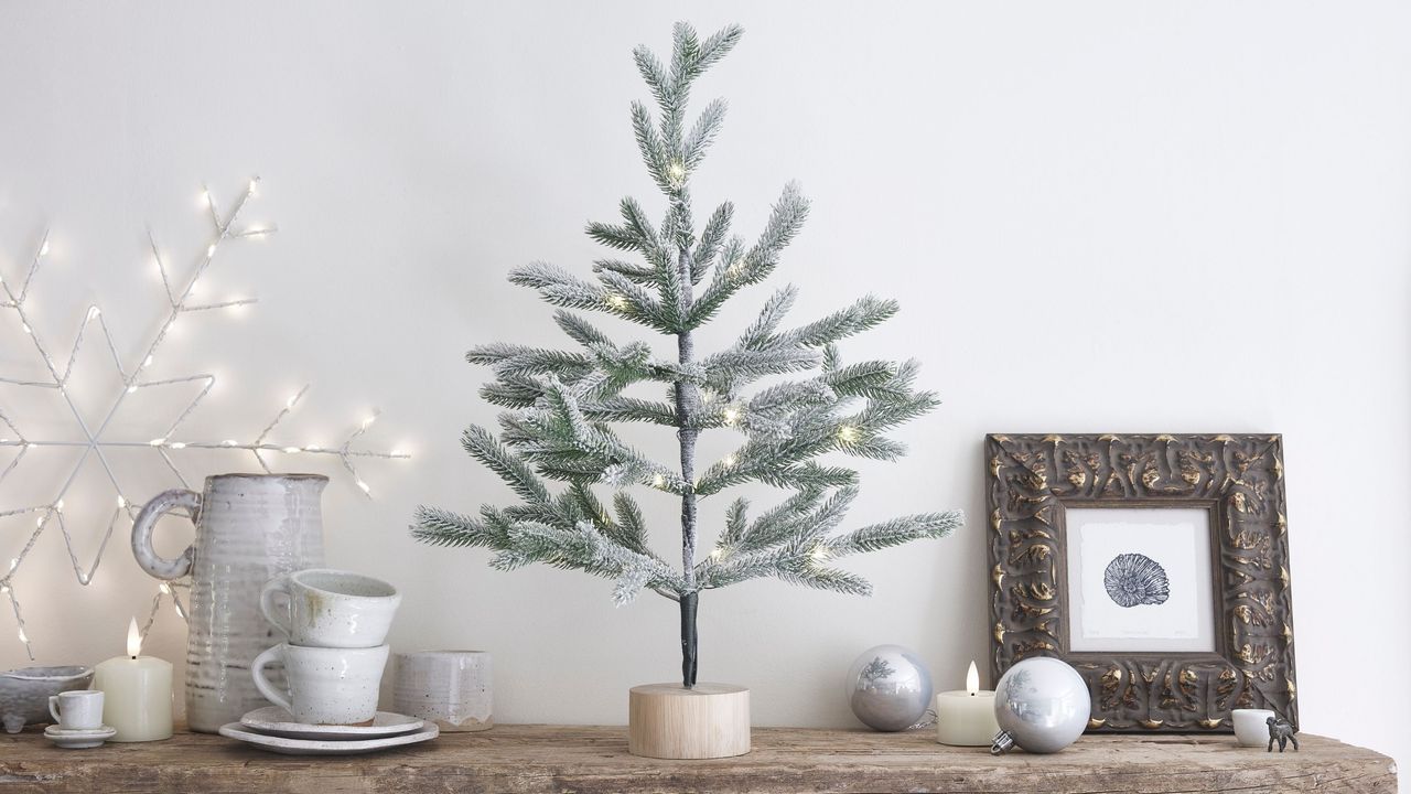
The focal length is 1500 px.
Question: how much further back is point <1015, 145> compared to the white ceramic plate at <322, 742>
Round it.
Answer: roughly 0.3 m

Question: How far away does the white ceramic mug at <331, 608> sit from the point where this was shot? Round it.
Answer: roughly 1.2 m

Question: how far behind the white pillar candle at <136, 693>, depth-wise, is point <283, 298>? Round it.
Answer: roughly 0.2 m

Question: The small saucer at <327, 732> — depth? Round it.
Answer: roughly 1.2 m

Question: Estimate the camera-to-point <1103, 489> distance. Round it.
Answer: roughly 1.4 m

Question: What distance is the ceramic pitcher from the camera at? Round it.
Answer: roughly 1.3 m

